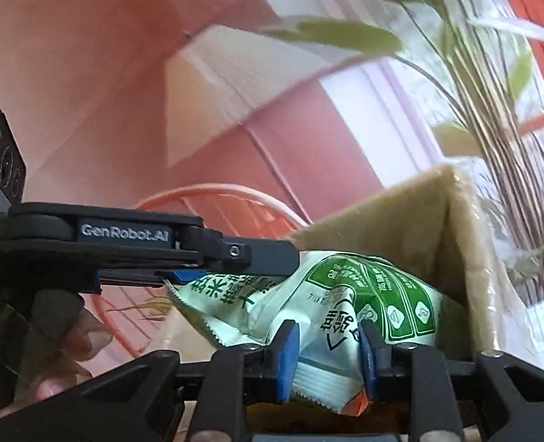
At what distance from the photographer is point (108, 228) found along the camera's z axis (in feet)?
0.457

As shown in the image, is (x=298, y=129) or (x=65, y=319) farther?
(x=298, y=129)

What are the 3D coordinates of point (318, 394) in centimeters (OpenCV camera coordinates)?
(1.5, 6.1, 12.8)

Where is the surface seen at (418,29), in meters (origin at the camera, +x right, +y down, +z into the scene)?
(0.172, -0.238, 0.417)

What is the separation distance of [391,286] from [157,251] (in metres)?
0.093

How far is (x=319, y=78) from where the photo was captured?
454 millimetres

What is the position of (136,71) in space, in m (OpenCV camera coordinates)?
(-0.178, -0.189, 0.457)

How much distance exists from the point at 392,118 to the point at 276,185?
0.173 meters

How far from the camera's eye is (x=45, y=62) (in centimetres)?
45.2

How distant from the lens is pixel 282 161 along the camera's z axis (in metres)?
0.502

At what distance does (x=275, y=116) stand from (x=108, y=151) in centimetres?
23.4

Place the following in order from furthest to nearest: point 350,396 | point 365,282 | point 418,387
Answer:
point 365,282 > point 350,396 > point 418,387

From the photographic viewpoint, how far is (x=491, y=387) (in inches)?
2.70

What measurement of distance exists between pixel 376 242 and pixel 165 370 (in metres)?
0.253

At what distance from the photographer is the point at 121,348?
65.5cm

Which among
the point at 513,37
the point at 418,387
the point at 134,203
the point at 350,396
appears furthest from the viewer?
the point at 134,203

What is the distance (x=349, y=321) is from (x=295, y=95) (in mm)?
381

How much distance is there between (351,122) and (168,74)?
238 mm

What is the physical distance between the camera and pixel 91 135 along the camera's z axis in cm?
49.4

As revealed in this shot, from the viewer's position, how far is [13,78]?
46.2 cm

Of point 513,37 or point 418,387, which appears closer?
point 418,387

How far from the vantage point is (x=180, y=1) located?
0.418m

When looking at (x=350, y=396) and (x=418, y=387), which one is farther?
(x=350, y=396)
